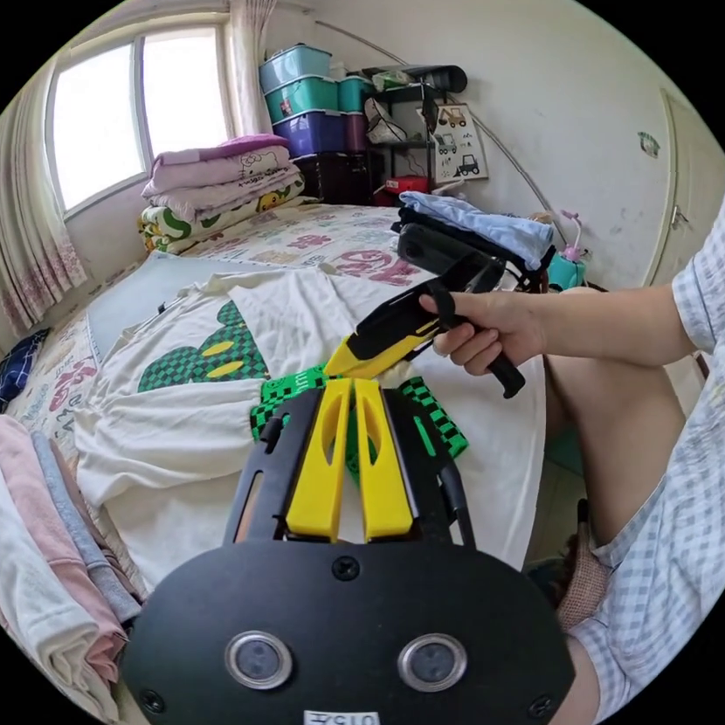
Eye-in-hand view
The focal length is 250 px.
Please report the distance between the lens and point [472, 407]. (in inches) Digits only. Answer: 11.6
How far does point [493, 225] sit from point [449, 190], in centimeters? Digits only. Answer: 177.2
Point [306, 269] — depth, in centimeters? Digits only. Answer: 57.9
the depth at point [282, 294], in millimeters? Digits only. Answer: 504
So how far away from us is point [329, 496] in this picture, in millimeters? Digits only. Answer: 66
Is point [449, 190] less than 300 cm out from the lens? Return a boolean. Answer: True
